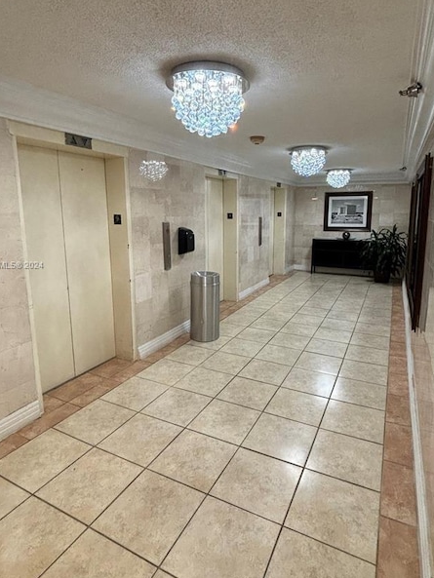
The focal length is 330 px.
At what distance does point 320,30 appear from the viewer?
1.37 m

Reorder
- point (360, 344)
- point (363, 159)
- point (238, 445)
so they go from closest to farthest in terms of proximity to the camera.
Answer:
point (238, 445) → point (360, 344) → point (363, 159)

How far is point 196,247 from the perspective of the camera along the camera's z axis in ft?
14.1

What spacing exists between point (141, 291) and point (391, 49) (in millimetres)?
2862

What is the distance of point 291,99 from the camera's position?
227cm

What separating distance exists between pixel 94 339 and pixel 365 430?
99.8 inches

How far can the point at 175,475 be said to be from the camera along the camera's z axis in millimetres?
2063

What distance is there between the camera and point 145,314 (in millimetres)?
3632

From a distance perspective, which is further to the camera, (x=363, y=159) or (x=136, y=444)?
(x=363, y=159)

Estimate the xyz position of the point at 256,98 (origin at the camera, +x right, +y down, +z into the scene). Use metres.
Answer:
(0.29, -1.37, 2.26)

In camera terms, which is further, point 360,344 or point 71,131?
point 360,344

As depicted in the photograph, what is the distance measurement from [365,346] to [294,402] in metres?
1.52

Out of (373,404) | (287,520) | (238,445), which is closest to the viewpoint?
(287,520)

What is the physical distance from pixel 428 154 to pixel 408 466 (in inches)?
100

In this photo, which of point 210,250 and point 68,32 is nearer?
point 68,32

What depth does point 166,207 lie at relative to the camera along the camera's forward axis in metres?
3.66

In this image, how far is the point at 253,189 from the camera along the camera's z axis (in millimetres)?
5760

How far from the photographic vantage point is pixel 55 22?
137cm

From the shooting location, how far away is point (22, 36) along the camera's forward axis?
1489 mm

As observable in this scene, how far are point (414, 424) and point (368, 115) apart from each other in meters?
2.42

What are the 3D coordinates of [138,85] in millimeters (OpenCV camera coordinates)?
(-498, -1318, 2053)

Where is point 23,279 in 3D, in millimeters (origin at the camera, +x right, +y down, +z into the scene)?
(-1380, -83, 2427)

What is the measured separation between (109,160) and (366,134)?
2598 mm
